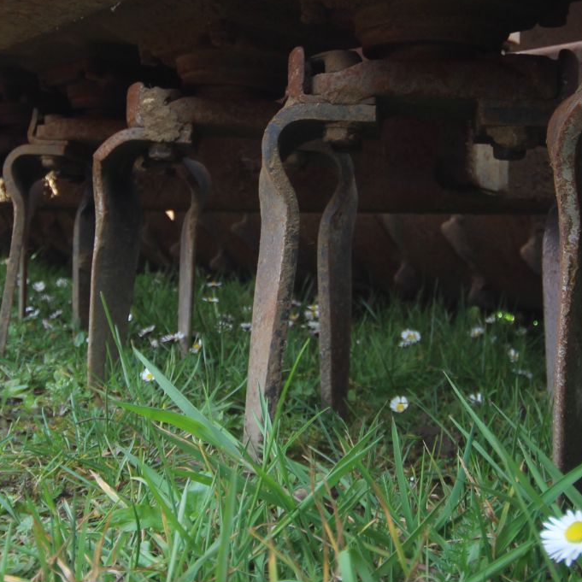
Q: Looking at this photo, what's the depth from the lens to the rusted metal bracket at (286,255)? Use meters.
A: 0.974 meters
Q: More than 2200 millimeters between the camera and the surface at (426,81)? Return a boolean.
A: false
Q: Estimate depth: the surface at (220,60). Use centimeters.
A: 122.6 centimeters
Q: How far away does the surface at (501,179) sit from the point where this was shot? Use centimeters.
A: 124.2 centimeters
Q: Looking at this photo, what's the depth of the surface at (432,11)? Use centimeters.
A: 96.7 centimeters
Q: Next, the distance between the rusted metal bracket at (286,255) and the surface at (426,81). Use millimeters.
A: 187 millimeters
